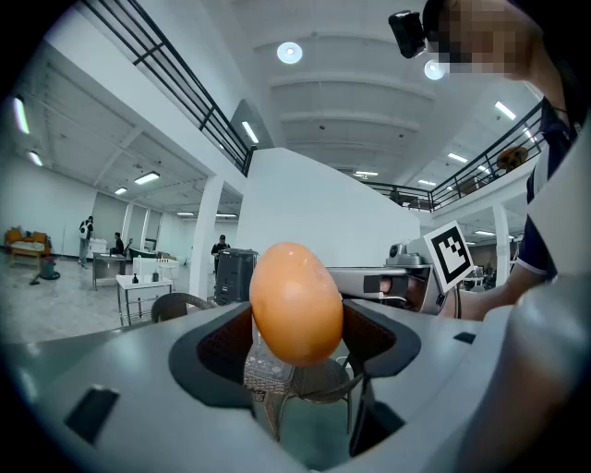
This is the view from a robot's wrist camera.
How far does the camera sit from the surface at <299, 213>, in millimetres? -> 2798 millimetres
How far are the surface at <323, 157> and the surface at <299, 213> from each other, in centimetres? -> 512.4 centimetres
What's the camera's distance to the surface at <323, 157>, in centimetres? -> 635.8 centimetres
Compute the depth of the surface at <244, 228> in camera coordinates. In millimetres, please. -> 2940 millimetres
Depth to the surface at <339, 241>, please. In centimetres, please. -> 261.8 centimetres
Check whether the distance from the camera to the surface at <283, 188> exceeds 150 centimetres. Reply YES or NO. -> YES
